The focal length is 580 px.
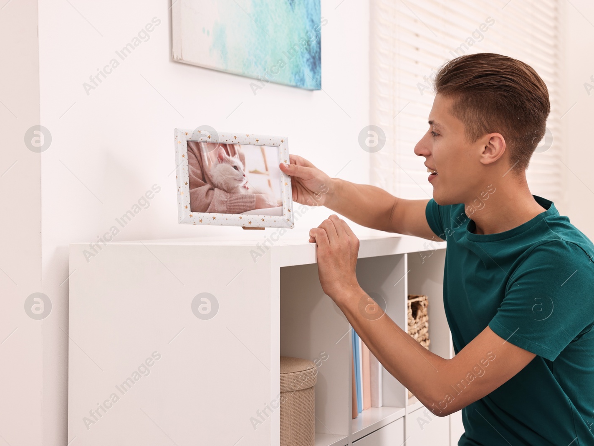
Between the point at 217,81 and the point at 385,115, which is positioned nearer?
the point at 217,81

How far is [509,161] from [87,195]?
32.7 inches

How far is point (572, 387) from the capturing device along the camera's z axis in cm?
107

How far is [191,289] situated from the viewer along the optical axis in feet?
3.19

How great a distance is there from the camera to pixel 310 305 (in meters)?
1.28

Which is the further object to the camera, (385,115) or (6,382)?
(385,115)

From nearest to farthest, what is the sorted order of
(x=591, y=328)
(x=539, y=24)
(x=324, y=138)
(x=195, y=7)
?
(x=591, y=328) → (x=195, y=7) → (x=324, y=138) → (x=539, y=24)

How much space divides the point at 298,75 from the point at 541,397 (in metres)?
1.04

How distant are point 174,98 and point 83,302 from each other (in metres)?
0.51

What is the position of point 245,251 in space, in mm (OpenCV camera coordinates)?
(-84, 45, 928)

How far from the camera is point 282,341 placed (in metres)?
1.30

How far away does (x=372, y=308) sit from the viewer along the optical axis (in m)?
1.05

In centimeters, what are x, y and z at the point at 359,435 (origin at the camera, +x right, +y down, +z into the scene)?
(14, 47, 126)

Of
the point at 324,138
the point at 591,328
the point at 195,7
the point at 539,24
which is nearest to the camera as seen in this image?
the point at 591,328

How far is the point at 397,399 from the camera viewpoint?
146cm

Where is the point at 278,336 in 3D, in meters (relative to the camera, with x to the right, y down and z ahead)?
(-0.03, 0.18, 0.93)

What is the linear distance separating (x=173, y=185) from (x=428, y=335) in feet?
2.74

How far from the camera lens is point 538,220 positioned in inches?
42.4

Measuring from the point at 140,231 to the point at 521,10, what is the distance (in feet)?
7.46

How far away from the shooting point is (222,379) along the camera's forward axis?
958 millimetres

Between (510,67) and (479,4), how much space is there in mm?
1614

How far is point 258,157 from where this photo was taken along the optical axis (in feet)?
3.81
